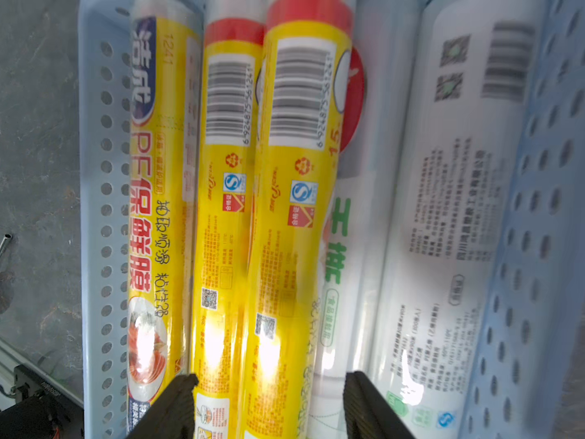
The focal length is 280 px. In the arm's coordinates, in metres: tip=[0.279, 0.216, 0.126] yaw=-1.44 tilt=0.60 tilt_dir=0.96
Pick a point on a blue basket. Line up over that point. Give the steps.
Blue basket: at (539, 314)
Where the gripper would land: (313, 340)
Error right in the picture ≈ 0.083 m
Error up in the picture ≈ 0.026 m
Picture right, in the arm's axes = (cos(yaw), sin(yaw)) = (cos(-1.44), sin(-1.44)) = (0.130, -0.991)
Picture up, in the arm's axes = (-sin(yaw), cos(yaw)) = (0.991, 0.130)
Move = error right × picture right + error up × picture up = 0.083 × (0.130, -0.991) + 0.026 × (0.991, 0.130) = (0.037, -0.079) m
New position = tip + move = (0.279, 0.216) + (0.037, -0.079) = (0.316, 0.137) m
Distance to move = √(0.037² + (-0.079)²) = 0.087 m
Lined up before moving (within 0.02 m)? 0.087 ≥ 0.02, so no
